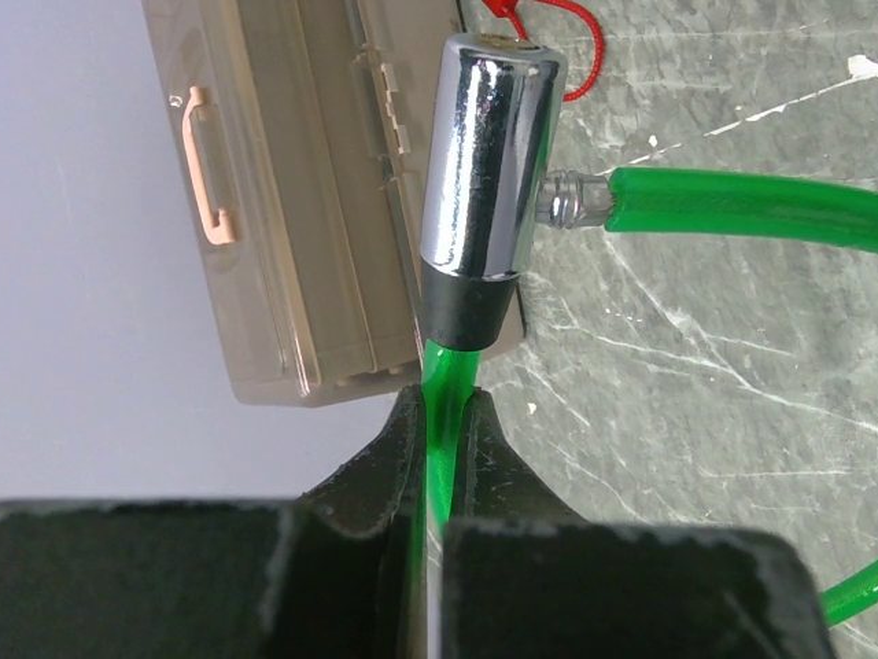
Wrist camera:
the chrome cylinder at [504, 74] width (real) - 2 centimetres.
depth to the chrome cylinder at [504, 74] - 9 centimetres.
the chrome cylinder at [504, 74] tip-to-tip length - 4 centimetres.
